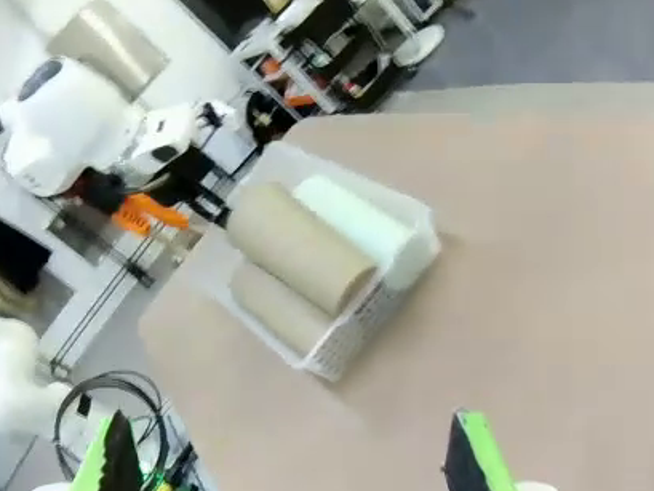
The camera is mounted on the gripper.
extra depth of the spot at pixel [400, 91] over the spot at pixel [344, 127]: 212 centimetres.
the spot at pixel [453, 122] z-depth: 80 centimetres.
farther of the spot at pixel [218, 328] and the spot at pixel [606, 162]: The spot at pixel [218, 328].
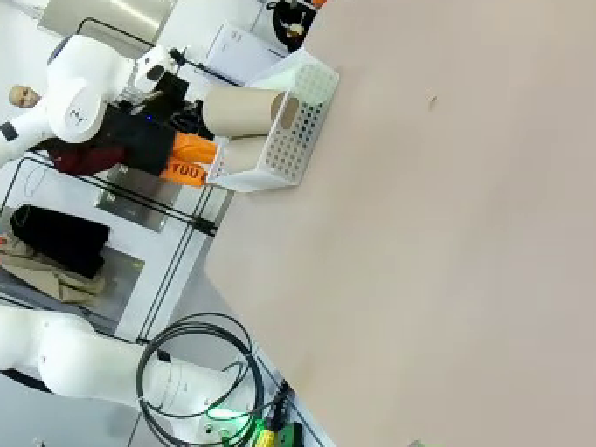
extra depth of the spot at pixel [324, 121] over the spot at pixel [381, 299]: 34 centimetres.
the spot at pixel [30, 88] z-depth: 389 centimetres.
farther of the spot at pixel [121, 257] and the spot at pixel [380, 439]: The spot at pixel [121, 257].
